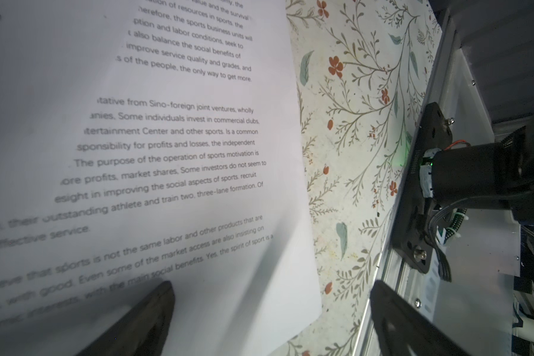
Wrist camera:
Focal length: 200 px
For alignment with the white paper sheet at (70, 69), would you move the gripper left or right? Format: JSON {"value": "left"}
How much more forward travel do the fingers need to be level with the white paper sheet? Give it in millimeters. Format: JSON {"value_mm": 33}
